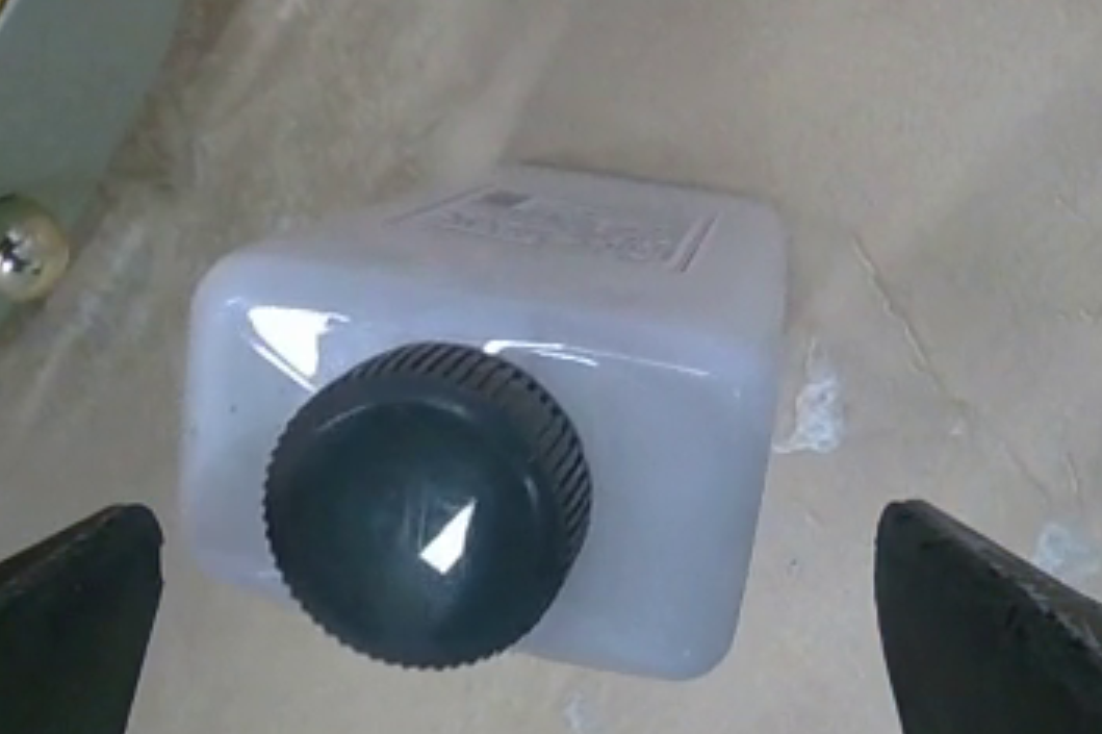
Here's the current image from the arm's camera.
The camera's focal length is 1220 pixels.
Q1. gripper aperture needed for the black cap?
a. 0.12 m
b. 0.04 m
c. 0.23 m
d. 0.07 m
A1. b

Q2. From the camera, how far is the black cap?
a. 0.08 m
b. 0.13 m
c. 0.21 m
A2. b

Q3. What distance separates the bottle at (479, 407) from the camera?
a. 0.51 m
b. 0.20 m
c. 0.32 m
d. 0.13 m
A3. d

